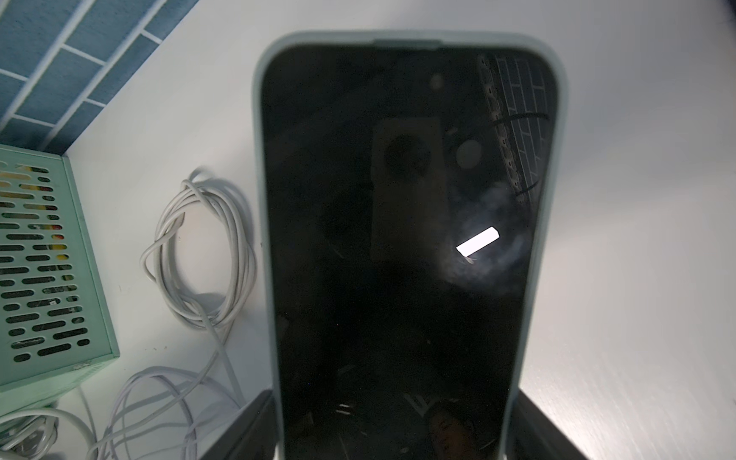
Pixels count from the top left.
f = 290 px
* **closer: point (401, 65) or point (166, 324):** Point (401, 65).
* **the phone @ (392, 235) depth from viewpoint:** 0.072 meters.
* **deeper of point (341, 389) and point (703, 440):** Point (703, 440).
